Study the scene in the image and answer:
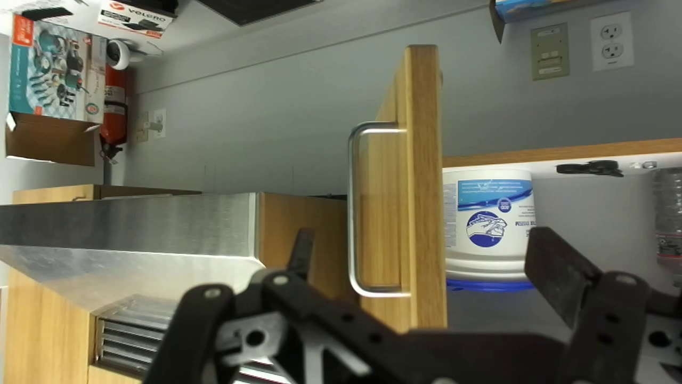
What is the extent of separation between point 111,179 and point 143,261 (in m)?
1.265

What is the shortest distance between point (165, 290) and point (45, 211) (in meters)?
0.259

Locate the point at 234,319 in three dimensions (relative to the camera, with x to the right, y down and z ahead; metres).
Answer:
(-0.030, 0.035, 0.109)

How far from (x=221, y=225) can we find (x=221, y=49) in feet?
3.374

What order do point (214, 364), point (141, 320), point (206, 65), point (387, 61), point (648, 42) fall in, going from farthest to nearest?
point (206, 65), point (387, 61), point (141, 320), point (648, 42), point (214, 364)

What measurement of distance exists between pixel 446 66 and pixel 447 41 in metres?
0.062

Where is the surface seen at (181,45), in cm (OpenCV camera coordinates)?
(-55.6, -50.9, 135.4)

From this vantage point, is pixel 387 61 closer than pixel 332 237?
No

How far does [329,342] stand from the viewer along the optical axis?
88mm

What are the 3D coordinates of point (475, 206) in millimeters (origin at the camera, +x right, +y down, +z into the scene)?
(210, 22, 620)

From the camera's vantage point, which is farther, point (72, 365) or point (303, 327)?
point (72, 365)

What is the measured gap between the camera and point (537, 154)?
537 mm

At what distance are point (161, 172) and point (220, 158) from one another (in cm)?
31.1

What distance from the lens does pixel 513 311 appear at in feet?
2.893

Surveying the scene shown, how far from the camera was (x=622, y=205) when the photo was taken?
779mm

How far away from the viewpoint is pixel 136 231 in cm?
55.3

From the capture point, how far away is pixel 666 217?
0.700 metres

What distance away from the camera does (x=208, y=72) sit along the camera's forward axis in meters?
1.356

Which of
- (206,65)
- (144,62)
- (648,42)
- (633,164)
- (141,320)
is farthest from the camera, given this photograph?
(144,62)

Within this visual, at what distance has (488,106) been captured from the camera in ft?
3.056

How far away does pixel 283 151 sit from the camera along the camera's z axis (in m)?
1.215

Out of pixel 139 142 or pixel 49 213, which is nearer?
pixel 49 213

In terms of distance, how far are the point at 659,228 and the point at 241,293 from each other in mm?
876
